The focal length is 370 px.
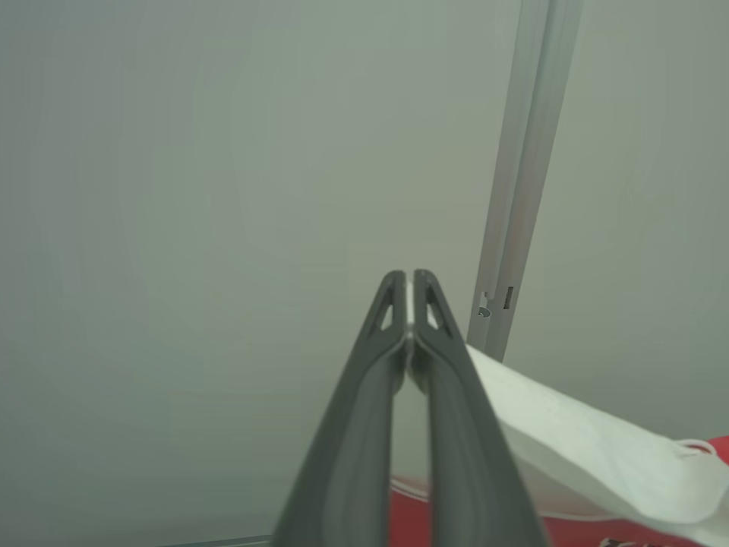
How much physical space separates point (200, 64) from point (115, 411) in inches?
16.37

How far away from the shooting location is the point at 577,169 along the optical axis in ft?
1.365

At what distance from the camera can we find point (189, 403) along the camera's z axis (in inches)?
18.95

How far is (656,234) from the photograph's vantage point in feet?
1.485

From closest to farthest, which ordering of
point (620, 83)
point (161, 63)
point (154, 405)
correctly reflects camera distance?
point (161, 63), point (620, 83), point (154, 405)

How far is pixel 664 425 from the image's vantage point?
0.586 m

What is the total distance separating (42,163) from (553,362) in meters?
0.647

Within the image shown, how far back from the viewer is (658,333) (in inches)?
20.18

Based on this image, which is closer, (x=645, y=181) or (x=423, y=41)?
(x=423, y=41)

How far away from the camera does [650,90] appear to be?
38.6cm

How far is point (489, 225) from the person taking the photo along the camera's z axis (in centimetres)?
42.3

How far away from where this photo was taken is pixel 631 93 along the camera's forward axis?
15.23 inches

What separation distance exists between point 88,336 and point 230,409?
7.13 inches

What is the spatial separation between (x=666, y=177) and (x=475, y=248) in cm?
26.2

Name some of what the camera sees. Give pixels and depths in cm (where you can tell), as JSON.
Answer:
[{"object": "metal wall strip", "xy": [519, 189], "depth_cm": 41.3}, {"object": "garment", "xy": [595, 440]}]

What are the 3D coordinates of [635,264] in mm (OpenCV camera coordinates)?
(366, -11, 467)

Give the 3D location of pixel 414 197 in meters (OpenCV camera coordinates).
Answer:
(0.056, -0.085, 0.405)
